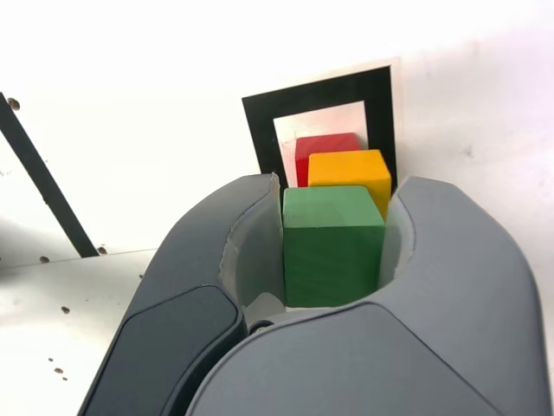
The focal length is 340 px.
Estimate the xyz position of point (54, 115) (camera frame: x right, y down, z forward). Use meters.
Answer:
(-0.162, -0.069, 0.248)

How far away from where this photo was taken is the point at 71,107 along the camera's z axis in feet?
0.799

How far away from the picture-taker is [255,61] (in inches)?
8.54

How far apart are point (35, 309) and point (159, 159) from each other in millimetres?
244

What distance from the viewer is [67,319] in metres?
0.361

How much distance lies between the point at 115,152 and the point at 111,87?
4.8cm

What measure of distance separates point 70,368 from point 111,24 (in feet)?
1.296

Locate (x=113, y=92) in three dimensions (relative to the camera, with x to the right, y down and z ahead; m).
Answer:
(-0.113, -0.081, 0.235)

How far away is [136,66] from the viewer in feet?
0.738

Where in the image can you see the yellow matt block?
[351,176]

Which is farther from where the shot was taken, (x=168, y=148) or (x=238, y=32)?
(x=168, y=148)

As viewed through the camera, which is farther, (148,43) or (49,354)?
(49,354)

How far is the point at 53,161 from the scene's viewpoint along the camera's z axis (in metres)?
0.267

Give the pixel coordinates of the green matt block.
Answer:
(333, 245)

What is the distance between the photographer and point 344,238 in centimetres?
12.4

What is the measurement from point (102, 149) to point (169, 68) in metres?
0.086

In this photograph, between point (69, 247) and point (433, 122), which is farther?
point (69, 247)

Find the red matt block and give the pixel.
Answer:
(325, 150)

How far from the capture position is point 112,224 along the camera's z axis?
11.48 inches

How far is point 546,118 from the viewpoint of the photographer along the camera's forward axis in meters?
0.215
